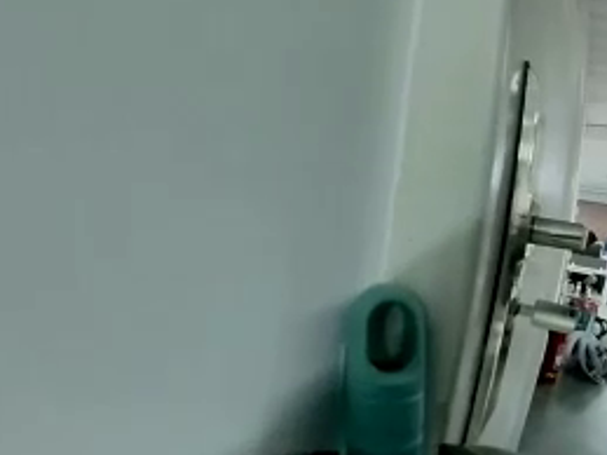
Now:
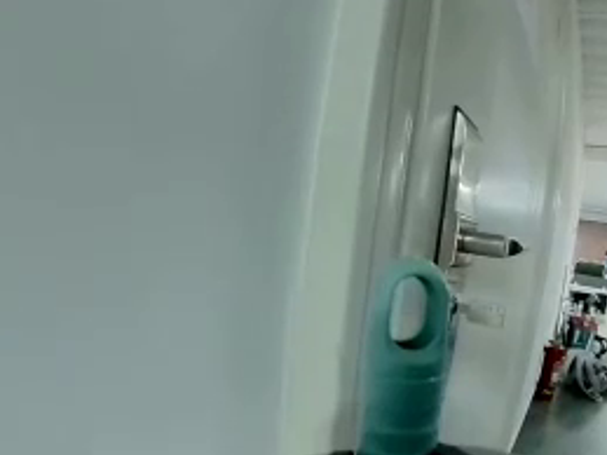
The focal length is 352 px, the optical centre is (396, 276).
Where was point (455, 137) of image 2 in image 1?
[523, 107]
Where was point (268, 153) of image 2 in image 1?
[340, 103]
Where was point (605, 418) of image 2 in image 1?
out of view
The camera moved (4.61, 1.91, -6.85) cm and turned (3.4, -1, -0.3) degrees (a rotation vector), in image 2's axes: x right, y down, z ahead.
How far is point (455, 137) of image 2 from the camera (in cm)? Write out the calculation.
Match in image 1: (523, 107)
Lens distortion: too large to triangulate
Estimated depth ≈ 32.2 cm
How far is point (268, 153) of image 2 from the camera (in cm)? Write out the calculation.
Match in image 1: (340, 103)
Lens distortion: too large to triangulate
Estimated depth ≈ 15.0 cm
